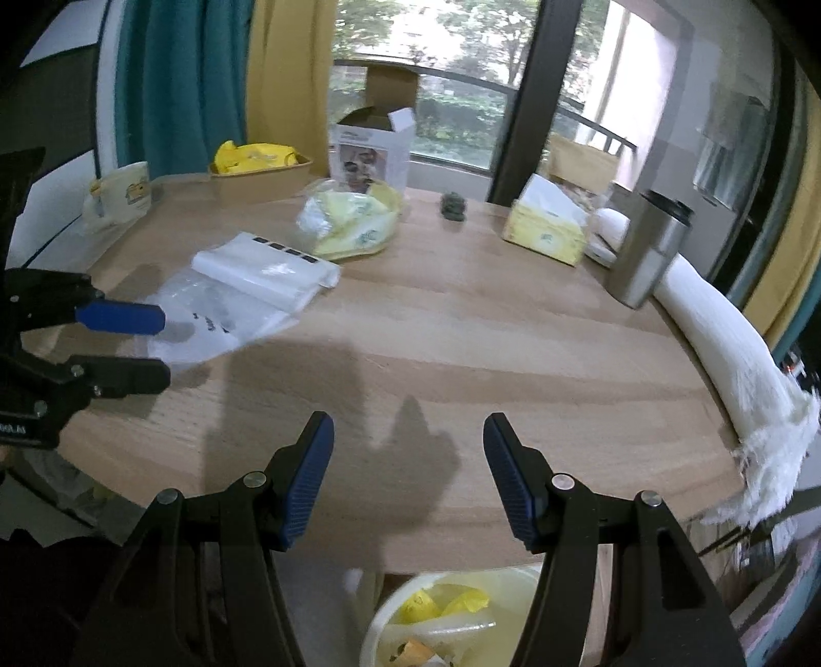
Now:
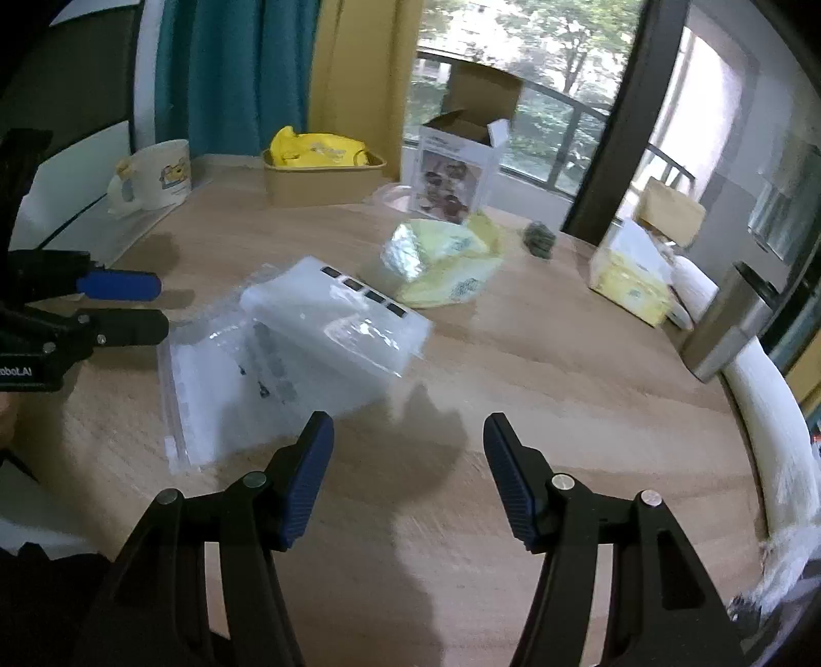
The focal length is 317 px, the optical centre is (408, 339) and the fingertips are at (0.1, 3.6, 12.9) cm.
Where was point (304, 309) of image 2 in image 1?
[237, 262]
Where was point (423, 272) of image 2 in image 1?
[330, 229]
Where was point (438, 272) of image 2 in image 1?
[344, 229]
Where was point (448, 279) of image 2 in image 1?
[352, 233]
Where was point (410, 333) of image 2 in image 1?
[318, 272]
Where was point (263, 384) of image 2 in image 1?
[209, 318]
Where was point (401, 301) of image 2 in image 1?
[315, 254]
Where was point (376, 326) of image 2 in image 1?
[291, 268]
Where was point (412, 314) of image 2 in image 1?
[322, 261]
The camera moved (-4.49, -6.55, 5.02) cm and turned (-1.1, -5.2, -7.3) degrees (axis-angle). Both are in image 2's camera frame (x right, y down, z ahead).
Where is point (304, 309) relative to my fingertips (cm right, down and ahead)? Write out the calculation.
In image 1: (237, 262)
Lens distortion: too large to triangulate
Depth by eye ≈ 18.8 cm
Right of the camera ≈ -6.5 cm
Down from the camera ≈ -1.9 cm
From the fingertips = (right, down, depth) - fingertips = (-6.5, -1.9, 18.8) - (0.1, 3.6, 12.9) = (-6.6, -5.5, 5.9) cm
If I closed now, would that point be between the fingertips? no
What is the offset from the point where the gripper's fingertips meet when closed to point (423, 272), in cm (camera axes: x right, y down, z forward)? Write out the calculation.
In image 1: (330, 229)
Lens distortion: too large to triangulate
Depth by eye ≈ 23.9 cm
Right of the camera ≈ 1.1 cm
Down from the camera ≈ -5.2 cm
From the fingertips = (right, down, depth) - fingertips = (1.1, -5.2, 23.9) - (0.1, 3.6, 12.9) = (1.0, -8.8, 11.0) cm
If I closed now, would that point be between the fingertips? no
